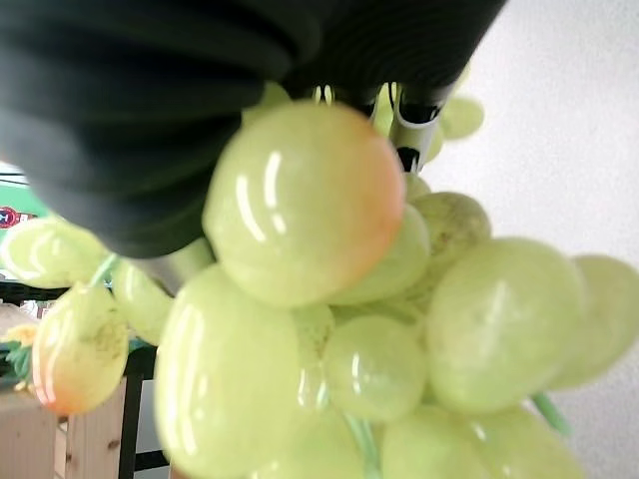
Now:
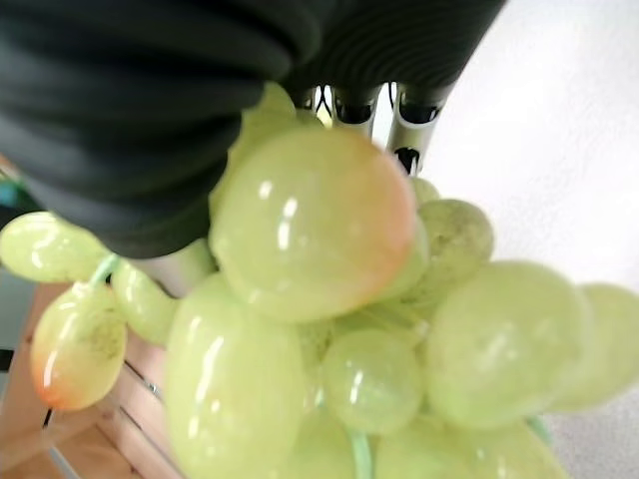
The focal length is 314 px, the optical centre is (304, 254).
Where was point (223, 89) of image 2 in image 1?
on the gripper
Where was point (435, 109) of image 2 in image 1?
on the gripper
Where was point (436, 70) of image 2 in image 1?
on the gripper
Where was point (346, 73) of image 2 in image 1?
on the gripper
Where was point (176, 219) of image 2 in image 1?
on the gripper
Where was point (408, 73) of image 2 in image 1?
on the gripper
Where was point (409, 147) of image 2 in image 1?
on the gripper
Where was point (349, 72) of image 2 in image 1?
on the gripper
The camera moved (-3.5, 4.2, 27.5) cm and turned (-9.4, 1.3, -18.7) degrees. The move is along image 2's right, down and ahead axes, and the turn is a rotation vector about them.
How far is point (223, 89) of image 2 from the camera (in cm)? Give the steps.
Same point in image 1: it moves with the camera, so can't triangulate
Depth by eye ≈ 5.2 cm
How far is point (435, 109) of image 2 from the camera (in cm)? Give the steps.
Same point in image 1: it moves with the camera, so can't triangulate
Depth by eye ≈ 11.4 cm
